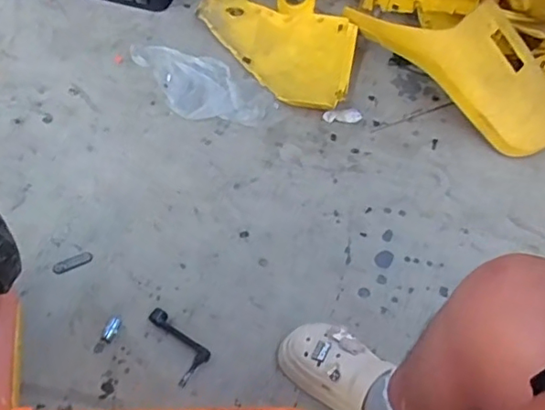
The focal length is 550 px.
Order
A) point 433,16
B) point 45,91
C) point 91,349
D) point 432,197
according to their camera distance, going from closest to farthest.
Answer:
point 91,349
point 432,197
point 45,91
point 433,16

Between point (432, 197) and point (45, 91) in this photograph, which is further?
point (45, 91)

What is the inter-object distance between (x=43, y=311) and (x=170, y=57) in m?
0.700

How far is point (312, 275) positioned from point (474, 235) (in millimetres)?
339

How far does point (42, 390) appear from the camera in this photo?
33.60 inches

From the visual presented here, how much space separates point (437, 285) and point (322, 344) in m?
0.286

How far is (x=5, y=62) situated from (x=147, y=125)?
0.413m

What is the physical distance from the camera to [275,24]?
1.446 m

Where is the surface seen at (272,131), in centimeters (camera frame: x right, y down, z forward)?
(0.1, -16.7, 125.0)

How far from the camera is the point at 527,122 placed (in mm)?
1246

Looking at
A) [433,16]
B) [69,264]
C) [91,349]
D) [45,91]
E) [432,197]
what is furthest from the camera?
[433,16]

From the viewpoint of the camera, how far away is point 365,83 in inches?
53.77

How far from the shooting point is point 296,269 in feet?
3.381

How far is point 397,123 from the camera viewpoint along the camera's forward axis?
1.294 m

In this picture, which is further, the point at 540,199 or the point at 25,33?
the point at 25,33

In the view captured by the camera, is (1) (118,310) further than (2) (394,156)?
No

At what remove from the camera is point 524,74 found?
126.8 cm

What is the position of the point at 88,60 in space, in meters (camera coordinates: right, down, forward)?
(-0.450, -0.352, 1.348)

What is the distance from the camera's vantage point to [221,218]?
3.587 ft

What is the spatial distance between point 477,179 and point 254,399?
66.9 centimetres

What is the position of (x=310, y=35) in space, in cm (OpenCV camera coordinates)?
(9.6, -43.0, 139.8)

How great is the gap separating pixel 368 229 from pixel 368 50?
0.554 meters

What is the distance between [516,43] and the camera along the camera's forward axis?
52.66 inches
